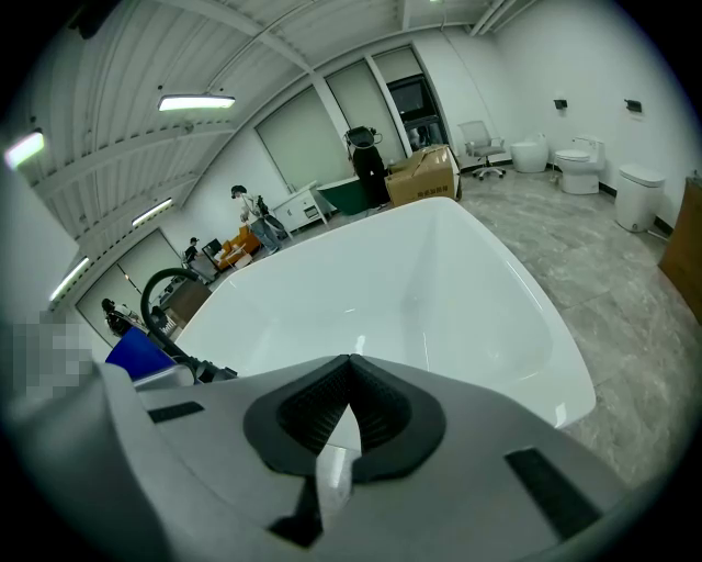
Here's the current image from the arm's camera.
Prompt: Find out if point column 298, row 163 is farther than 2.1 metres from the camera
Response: Yes

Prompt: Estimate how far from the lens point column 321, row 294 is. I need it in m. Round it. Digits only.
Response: 0.9

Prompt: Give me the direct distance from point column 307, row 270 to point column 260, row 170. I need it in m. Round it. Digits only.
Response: 3.7

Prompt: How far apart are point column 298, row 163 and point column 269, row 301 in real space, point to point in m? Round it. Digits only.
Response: 3.3

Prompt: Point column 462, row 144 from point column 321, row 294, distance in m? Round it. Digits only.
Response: 3.4

